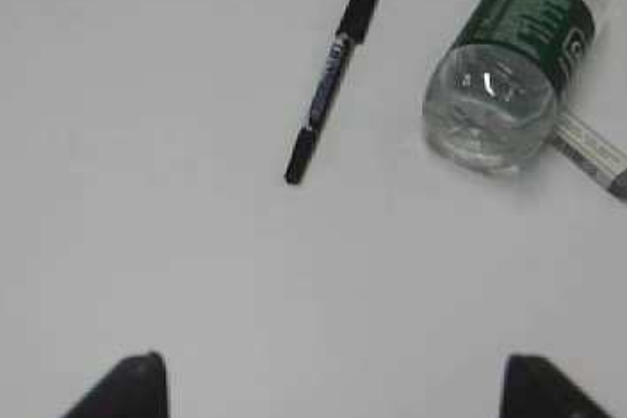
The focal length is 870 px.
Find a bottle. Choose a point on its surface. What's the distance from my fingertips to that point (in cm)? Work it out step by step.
Where the fingertips would meet: at (328, 414), depth ~ 12.0 cm
Bottle: at (499, 86), depth ~ 38.9 cm
Forward = object depth - fingertip depth = 38.9 - 12.0 = 26.9 cm
Right of the fingertips ~ 8.1 cm
Down from the fingertips ~ -7.5 cm
Total distance = sqrt(forward**2 + right**2 + down**2) = sqrt(26.9**2 + 8.1**2 + (-7.5)**2) = 29.1 cm
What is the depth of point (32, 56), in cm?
45.9
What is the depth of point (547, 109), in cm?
39.1
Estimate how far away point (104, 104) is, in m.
0.442
